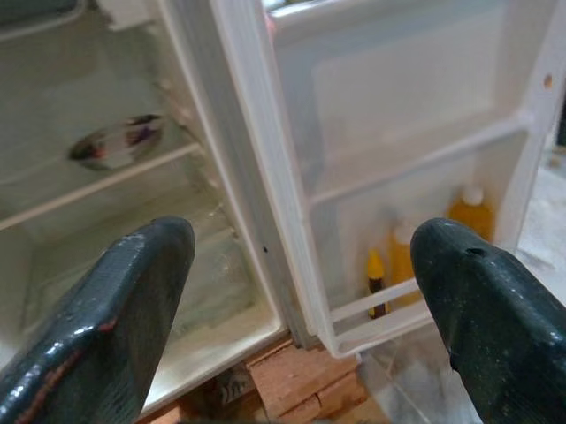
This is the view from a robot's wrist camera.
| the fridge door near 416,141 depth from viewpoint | 46.7 cm. |
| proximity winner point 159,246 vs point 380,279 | Point 159,246. |
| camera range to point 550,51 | 40.4 cm. |
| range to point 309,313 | 55.5 cm. |
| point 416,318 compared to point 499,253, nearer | Point 499,253. |
